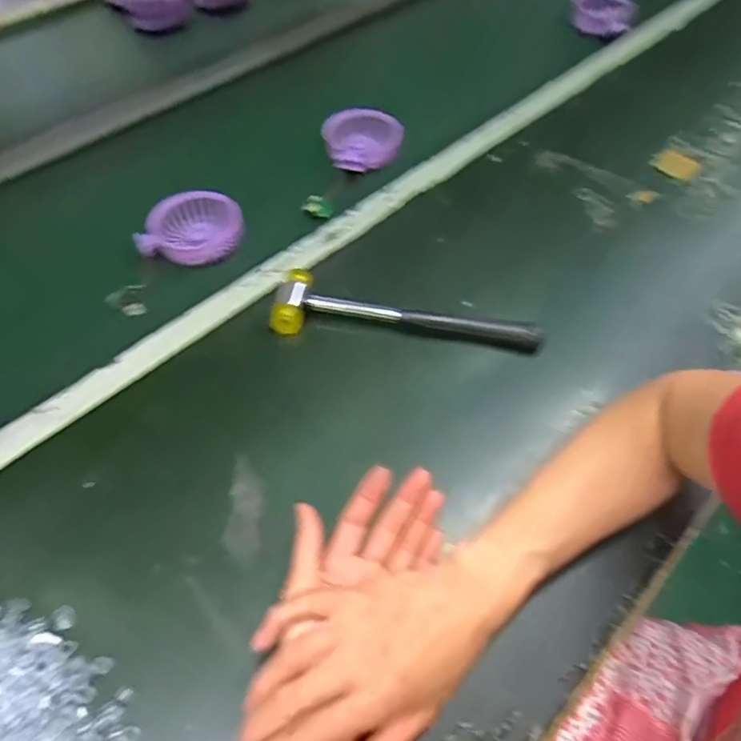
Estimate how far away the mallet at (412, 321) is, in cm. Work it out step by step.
Edge pixels: (271, 309), (542, 330)
Physical span ≈ 25.0 cm
Span in pixels = √((542 - 271)² + (330 - 309)²) = 272 px
Focal length ≈ 550 px
Depth = focal length × physical span / span in pixels = 550 × 25.0 / 272 = 50.6 cm
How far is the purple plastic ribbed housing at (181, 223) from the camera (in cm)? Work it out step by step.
Edge pixels: (132, 235), (243, 235)
Physical span ≈ 11.9 cm
Span in pixels = 243 - 132 = 111 px
Depth = focal length × physical span / span in pixels = 550 × 11.9 / 111 = 59.0 cm
